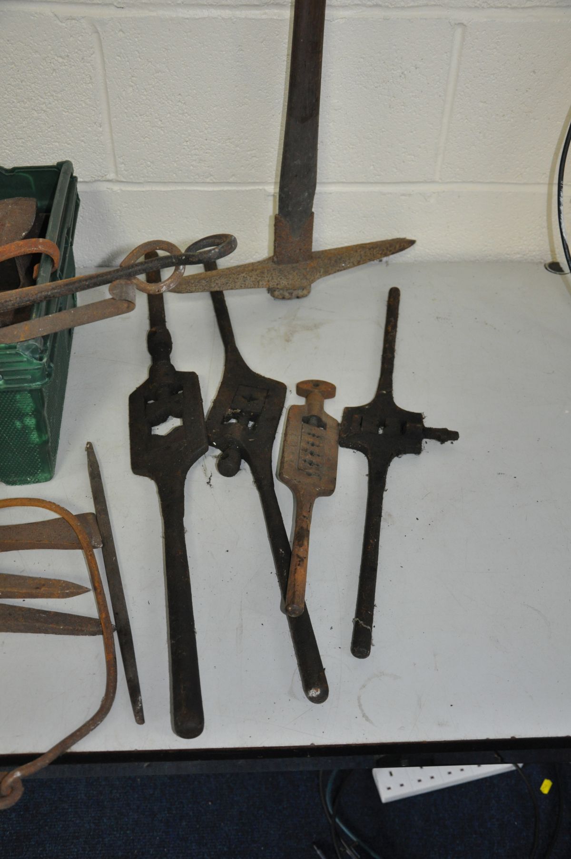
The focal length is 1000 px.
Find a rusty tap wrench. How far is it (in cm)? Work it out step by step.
Position in the image: (308, 475)
Edges: (294, 616), (316, 379)
Apparent size = sqrt((316 - 294)**2 + (616 - 379)**2) = 238 px
True size ~ 28.8 cm
Distance from the camera = focal length * true size / apparent size = 1000 * 28.8 / 238 = 121.0 cm
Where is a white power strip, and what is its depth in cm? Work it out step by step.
Position in the image: (429, 779)
Edges: (376, 784), (513, 767)
Apparent size = sqrt((513 - 376)**2 + (784 - 767)**2) = 138 px
True size ~ 19.3 cm
Distance from the camera = focal length * true size / apparent size = 1000 * 19.3 / 138 = 139.9 cm
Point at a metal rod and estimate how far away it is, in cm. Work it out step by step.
Position in the image: (116, 586)
Edges: (88, 441), (139, 722)
Apparent size = sqrt((139 - 88)**2 + (722 - 441)**2) = 286 px
True size ~ 31.4 cm
Distance from the camera = focal length * true size / apparent size = 1000 * 31.4 / 286 = 109.8 cm
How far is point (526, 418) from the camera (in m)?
1.306
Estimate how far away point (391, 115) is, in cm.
140.3
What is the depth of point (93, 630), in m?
1.069
